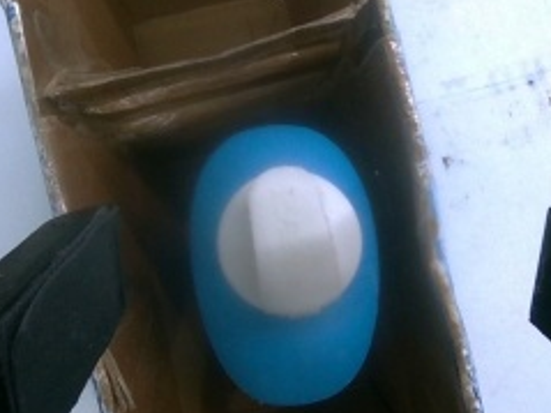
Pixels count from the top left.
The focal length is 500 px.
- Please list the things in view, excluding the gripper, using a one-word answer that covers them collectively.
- Containers
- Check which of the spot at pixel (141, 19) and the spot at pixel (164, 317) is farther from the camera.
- the spot at pixel (141, 19)
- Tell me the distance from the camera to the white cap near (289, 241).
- 106 mm
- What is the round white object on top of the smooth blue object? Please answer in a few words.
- A plastic cap
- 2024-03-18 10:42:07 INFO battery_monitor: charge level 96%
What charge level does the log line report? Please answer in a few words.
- 96%
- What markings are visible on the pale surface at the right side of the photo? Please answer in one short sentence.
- The pale surface bears a few small dark specks.
